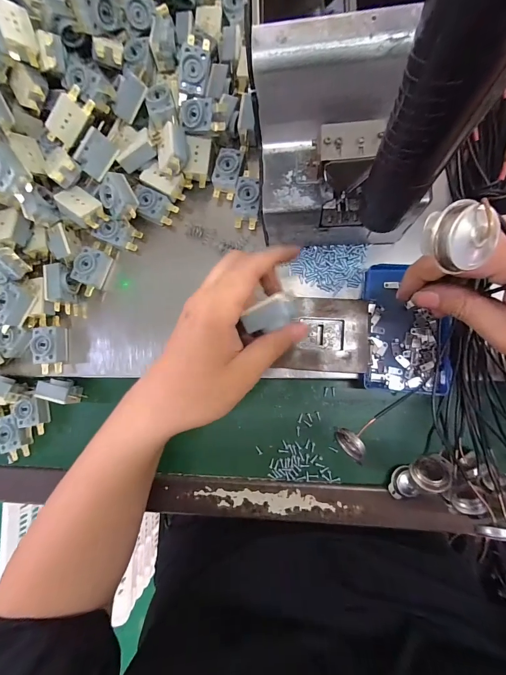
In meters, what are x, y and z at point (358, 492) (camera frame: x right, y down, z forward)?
(0.102, 0.150, 0.303)

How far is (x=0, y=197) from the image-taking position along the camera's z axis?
0.30 m

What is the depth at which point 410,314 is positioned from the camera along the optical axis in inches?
11.31

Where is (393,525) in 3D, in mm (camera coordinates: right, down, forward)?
(132, 176, 294)

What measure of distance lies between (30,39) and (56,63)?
24 millimetres

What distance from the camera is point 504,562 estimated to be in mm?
701

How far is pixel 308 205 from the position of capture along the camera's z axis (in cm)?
23.3

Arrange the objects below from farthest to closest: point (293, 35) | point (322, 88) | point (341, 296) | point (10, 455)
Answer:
point (10, 455) → point (341, 296) → point (322, 88) → point (293, 35)

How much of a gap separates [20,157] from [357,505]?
460 millimetres

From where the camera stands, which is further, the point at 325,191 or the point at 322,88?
the point at 325,191

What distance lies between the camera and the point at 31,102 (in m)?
0.29

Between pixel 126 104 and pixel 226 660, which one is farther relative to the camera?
pixel 126 104

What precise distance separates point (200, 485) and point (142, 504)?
64 millimetres

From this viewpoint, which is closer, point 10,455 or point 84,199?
point 84,199

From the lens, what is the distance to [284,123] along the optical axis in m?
0.23

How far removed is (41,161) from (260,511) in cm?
41.2

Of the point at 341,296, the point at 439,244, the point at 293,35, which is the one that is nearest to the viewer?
the point at 439,244

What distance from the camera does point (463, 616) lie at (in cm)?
25.3

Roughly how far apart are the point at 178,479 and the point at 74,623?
12.6 centimetres

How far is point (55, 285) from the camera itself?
31.4cm

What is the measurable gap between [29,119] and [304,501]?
46.6 cm

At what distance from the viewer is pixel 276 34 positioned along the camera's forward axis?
0.584 ft

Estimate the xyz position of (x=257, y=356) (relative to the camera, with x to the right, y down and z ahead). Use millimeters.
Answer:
(3, 13, 214)
